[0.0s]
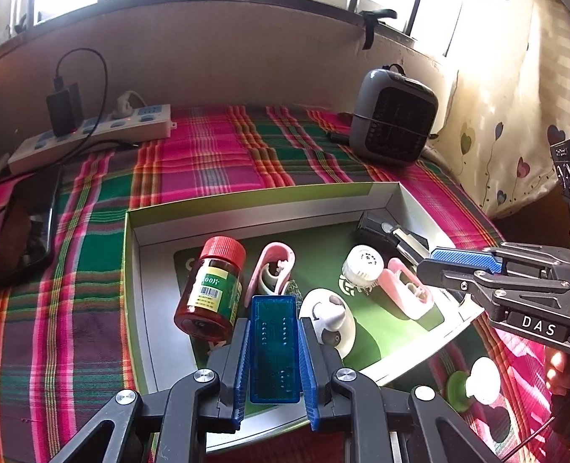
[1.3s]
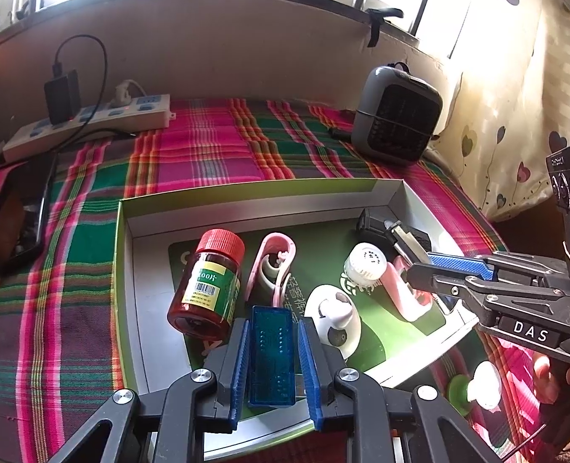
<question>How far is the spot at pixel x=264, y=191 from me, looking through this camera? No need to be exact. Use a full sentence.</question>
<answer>The distance between the lens and the spot at pixel x=264, y=191 is 178 millimetres.</answer>
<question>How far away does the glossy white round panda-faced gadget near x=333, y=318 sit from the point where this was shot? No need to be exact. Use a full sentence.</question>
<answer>Seen from the camera, the glossy white round panda-faced gadget near x=333, y=318 lies at a depth of 125 millimetres.</answer>
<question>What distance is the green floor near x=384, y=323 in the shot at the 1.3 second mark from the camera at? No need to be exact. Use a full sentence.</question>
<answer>The estimated depth of the green floor near x=384, y=323 in the shot at the 1.3 second mark from the camera is 156 millimetres.</answer>
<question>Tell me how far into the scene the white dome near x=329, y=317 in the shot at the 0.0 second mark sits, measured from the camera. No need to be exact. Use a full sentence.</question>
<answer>From where the picture was taken, the white dome near x=329, y=317 in the shot at the 0.0 second mark is about 132 millimetres away.</answer>
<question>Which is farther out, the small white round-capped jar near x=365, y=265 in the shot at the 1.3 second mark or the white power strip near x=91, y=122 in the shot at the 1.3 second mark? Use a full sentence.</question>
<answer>Comparing the white power strip near x=91, y=122 in the shot at the 1.3 second mark and the small white round-capped jar near x=365, y=265 in the shot at the 1.3 second mark, the more distant object is the white power strip.</answer>
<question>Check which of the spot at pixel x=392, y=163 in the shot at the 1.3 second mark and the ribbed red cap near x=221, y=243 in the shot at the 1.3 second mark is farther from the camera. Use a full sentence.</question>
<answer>Seen from the camera, of the spot at pixel x=392, y=163 in the shot at the 1.3 second mark and the ribbed red cap near x=221, y=243 in the shot at the 1.3 second mark the further one is the spot at pixel x=392, y=163 in the shot at the 1.3 second mark.</answer>
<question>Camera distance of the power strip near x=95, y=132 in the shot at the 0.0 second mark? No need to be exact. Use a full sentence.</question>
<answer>The image puts the power strip near x=95, y=132 in the shot at the 0.0 second mark at a depth of 245 millimetres.</answer>
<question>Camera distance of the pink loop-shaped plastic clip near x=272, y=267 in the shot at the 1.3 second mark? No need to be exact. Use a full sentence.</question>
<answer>The depth of the pink loop-shaped plastic clip near x=272, y=267 in the shot at the 1.3 second mark is 151 millimetres.</answer>
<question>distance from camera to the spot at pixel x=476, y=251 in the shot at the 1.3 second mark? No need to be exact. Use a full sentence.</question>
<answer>The distance from the camera to the spot at pixel x=476, y=251 in the shot at the 1.3 second mark is 256 millimetres.</answer>
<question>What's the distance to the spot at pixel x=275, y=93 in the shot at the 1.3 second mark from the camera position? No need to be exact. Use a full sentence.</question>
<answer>As far as I can tell, the spot at pixel x=275, y=93 in the shot at the 1.3 second mark is 410 millimetres from the camera.</answer>
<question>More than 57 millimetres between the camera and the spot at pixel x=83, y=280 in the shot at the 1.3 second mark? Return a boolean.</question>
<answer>true</answer>
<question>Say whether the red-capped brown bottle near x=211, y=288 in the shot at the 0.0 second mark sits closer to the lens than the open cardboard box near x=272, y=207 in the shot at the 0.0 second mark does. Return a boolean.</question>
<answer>true</answer>
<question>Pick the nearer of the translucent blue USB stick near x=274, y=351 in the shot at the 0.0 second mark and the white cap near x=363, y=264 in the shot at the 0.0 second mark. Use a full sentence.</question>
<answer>Weighing the translucent blue USB stick near x=274, y=351 in the shot at the 0.0 second mark against the white cap near x=363, y=264 in the shot at the 0.0 second mark for camera distance, the nearer is the translucent blue USB stick.</answer>
